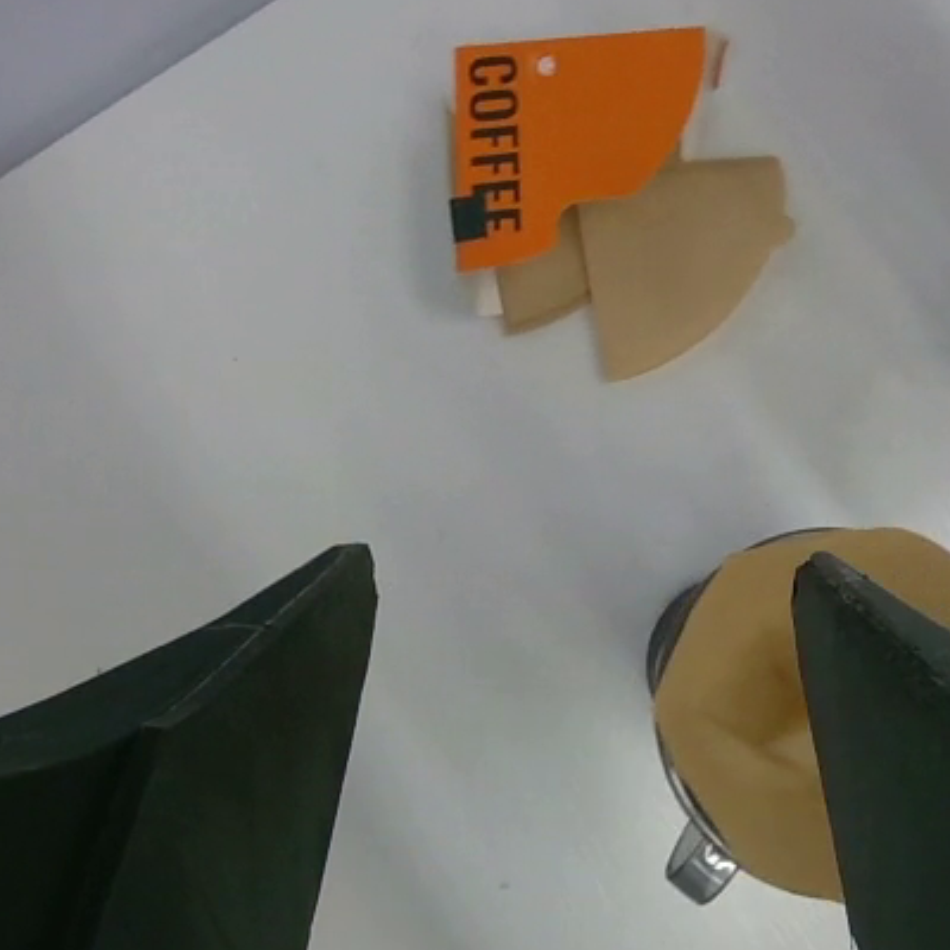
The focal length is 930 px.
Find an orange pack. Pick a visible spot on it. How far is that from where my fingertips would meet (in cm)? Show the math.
Where the fingertips would meet: pixel (578, 577), depth ≈ 14.9 cm
Orange pack: pixel (568, 122), depth ≈ 46.1 cm
Ahead = object depth − fingertip depth = 46.1 − 14.9 = 31.2 cm
Right of the fingertips ≈ -0.3 cm
Down from the fingertips ≈ -18.6 cm
Distance = √(ahead² + right² + down²) = √(31.2² + (-0.3)² + (-18.6)²) = 36.3 cm
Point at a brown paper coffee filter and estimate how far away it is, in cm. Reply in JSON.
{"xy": [732, 716], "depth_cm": 26.0}
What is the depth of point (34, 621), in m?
0.491
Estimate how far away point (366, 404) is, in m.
0.502
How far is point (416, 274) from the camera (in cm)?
51.3
